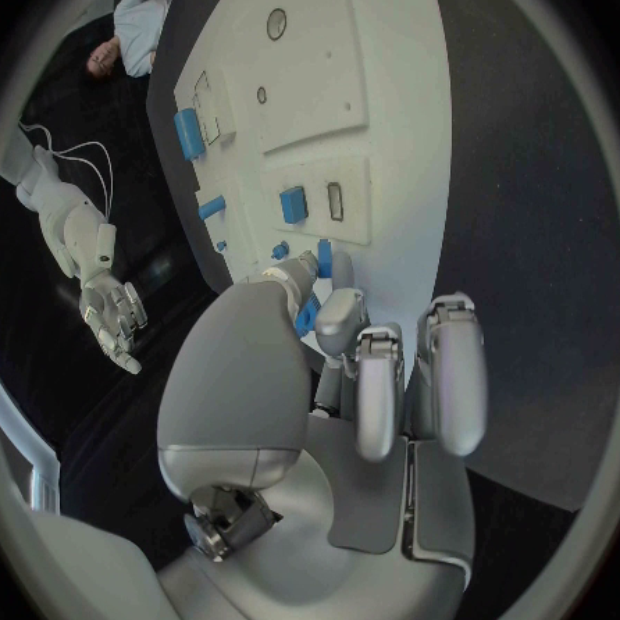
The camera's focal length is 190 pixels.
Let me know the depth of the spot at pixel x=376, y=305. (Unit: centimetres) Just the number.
16.9
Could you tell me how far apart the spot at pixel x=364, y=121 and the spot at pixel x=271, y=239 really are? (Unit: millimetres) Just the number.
160
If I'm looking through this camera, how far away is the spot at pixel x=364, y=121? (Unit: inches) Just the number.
3.6
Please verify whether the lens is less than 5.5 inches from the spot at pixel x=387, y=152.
yes
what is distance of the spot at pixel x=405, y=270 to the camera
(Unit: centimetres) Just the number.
13.2
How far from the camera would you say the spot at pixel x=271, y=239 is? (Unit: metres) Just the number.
0.227
